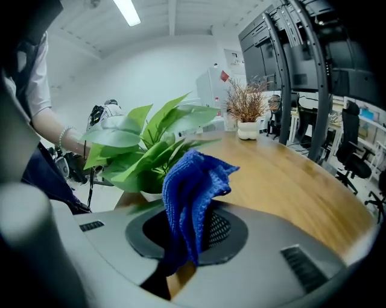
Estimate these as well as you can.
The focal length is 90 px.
### Figure out whether the point at x=273, y=146 or the blue cloth at x=189, y=193 is nearer the camera.
The blue cloth at x=189, y=193 is the nearer one.

### Does the gap between the lens and the point at x=265, y=121 exceed 1200 mm? Reply YES or NO.
YES

### From the blue cloth at x=189, y=193, how far is the point at x=221, y=75?
1784 mm or so.

